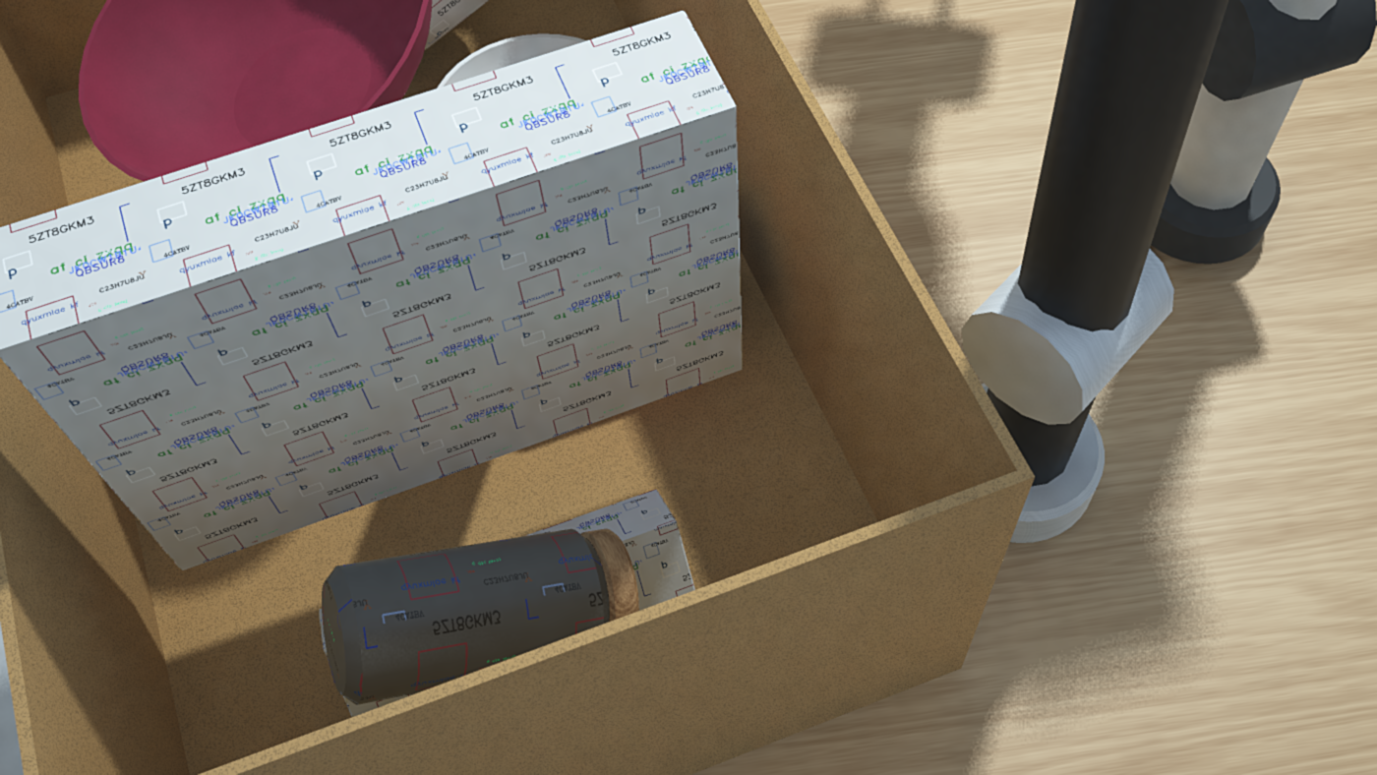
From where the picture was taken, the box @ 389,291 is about 0.586 m away.
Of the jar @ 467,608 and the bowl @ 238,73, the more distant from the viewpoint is the bowl.
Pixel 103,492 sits 0.782 m from the camera.
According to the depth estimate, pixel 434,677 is 0.667 m from the camera.
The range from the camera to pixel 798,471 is 0.838 m.
